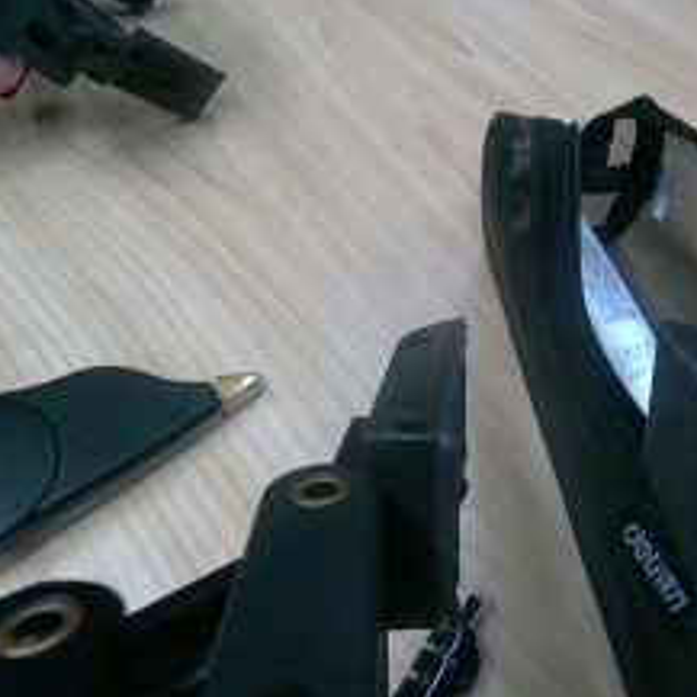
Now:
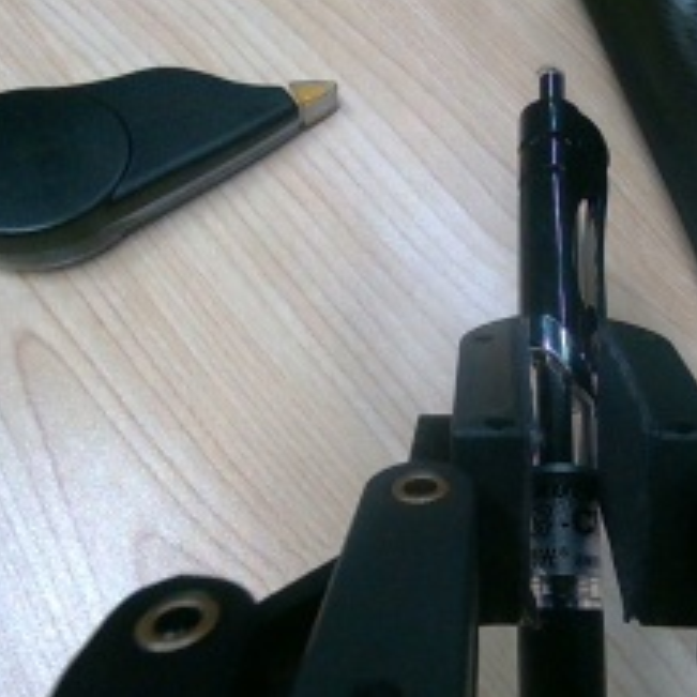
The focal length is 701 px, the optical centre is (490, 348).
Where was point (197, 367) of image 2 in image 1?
hidden
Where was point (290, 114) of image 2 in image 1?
[213, 410]
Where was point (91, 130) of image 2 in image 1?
[23, 441]
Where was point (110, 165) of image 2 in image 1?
[36, 480]
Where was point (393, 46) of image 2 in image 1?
[319, 323]
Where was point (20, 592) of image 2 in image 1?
out of view
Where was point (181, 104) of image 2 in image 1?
[111, 407]
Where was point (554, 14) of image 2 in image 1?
[470, 285]
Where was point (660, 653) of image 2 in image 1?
out of view
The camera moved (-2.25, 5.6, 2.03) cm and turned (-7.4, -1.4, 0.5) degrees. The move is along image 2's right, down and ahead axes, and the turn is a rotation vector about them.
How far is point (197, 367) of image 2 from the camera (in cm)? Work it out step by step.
Match in image 1: hidden, so can't triangulate
Depth ≈ 16.2 cm
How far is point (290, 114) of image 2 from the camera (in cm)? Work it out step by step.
Match in image 1: (213, 410)
Lens distortion: small
Without the rotation = (213, 410) rotated by (7.4, 1.4, -0.5) degrees = (234, 321)
Shift in y = 321 - 114 = 207 px
Pixels from centre = 321 - 348 = -27 px
Depth = (focal length * move down - pixels from centre * move ahead) / shift = (701 * 5.6 - (-27) * 2.03) / 207 = (3925.6 - (-54.81)) / 207 = 3980.41 / 207 = 19.2 cm
